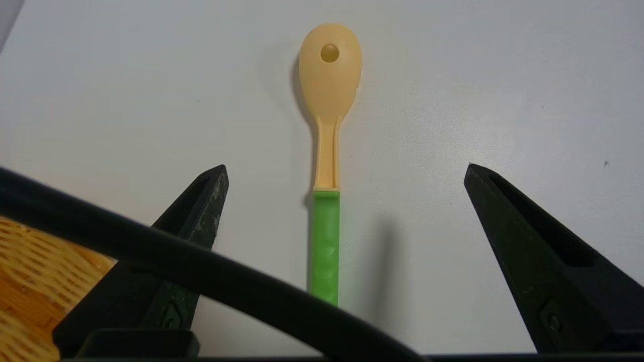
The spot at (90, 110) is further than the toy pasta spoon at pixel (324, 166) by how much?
Estimated 2.9 centimeters.
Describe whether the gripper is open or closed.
The gripper is open, with a wide gap between its fingers.
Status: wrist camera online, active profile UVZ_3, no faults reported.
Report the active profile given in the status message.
The active profile is UVZ_3.
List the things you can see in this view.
Toy spoon, woven basket, black gripper fingers, black cable, white surface.
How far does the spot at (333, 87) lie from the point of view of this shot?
Roughly 18.3 centimeters.
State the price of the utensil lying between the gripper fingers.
Can't tell from the photo.
